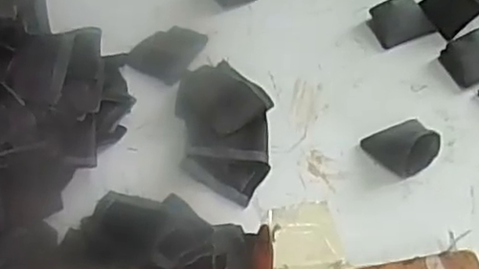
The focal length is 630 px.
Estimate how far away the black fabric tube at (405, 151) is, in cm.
41.8
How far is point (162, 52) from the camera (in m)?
0.500
